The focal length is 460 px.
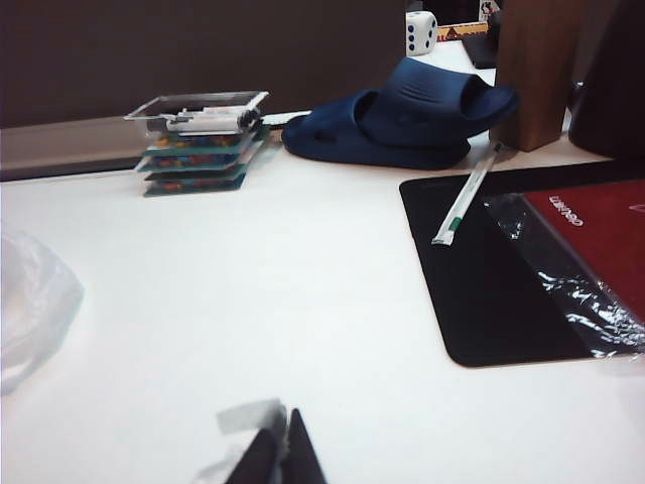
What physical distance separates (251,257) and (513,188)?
29.1 centimetres

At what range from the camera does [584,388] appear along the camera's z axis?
0.949 ft

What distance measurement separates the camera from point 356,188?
557 millimetres

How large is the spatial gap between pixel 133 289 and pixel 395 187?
30.7cm

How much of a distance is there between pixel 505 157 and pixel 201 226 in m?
0.383

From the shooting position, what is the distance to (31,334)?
0.392m

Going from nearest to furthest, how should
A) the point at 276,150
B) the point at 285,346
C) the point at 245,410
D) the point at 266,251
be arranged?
the point at 245,410 → the point at 285,346 → the point at 266,251 → the point at 276,150

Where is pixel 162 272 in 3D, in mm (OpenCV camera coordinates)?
(-162, 32, 451)

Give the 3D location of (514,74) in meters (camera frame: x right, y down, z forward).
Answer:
(0.228, -0.204, 0.564)

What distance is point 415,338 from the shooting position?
1.118ft

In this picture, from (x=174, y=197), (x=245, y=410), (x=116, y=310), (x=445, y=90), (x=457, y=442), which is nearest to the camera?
(x=457, y=442)

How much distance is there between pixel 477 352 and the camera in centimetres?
32.1

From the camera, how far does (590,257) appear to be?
0.386 m

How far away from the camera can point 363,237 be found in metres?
0.462

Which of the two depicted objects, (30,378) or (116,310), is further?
(116,310)

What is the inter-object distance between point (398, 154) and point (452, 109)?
8.5 cm

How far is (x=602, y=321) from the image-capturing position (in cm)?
32.9

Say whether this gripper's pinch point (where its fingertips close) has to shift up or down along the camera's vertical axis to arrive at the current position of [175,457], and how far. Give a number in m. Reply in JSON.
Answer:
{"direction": "down", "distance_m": 0.095}

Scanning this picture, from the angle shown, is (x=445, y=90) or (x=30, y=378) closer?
(x=30, y=378)

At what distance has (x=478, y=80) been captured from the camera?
0.562 metres

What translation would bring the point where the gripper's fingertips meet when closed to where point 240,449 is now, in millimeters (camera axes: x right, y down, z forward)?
(-45, 90, 186)

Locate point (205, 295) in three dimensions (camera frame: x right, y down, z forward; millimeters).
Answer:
(-111, 50, 412)

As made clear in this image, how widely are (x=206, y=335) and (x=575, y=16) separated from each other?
0.530 m

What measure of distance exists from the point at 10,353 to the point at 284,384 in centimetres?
23.6

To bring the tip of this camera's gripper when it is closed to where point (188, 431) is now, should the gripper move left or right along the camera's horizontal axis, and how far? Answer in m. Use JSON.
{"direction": "left", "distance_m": 0.081}

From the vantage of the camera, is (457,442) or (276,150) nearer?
(457,442)

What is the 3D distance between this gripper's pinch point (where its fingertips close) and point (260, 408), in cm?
22.4
